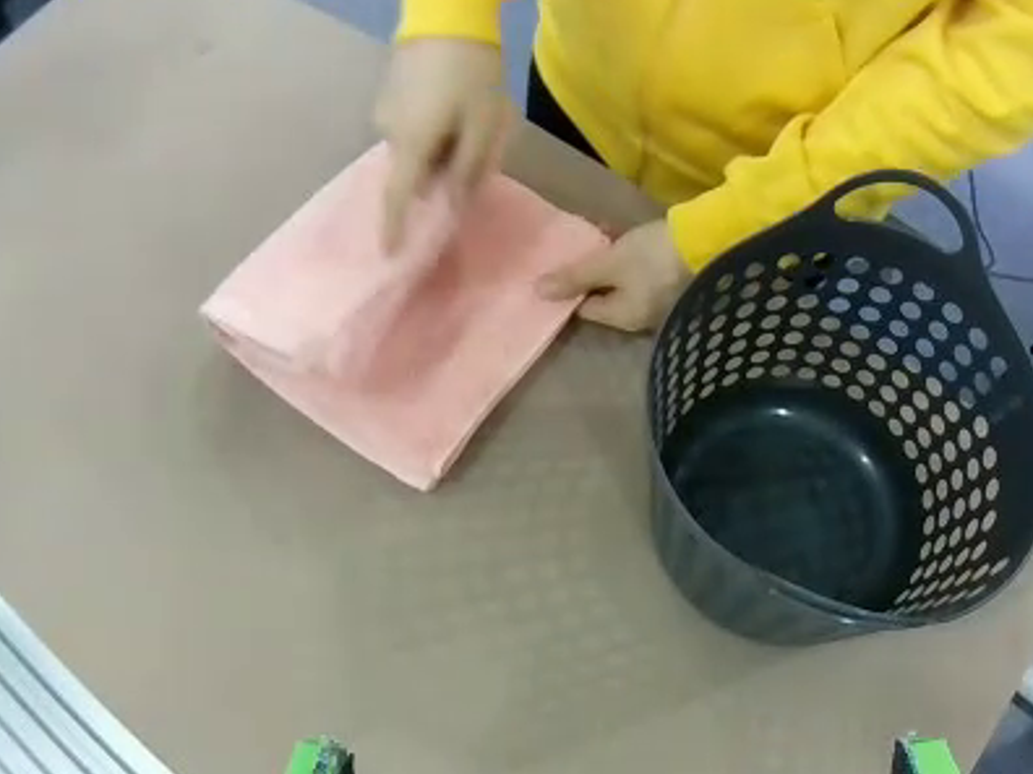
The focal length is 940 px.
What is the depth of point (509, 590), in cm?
66.5
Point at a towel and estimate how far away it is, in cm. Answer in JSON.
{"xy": [403, 347], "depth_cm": 69.7}
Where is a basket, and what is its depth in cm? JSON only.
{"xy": [849, 413], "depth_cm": 68.6}
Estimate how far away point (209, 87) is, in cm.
79.3
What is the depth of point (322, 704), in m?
0.635
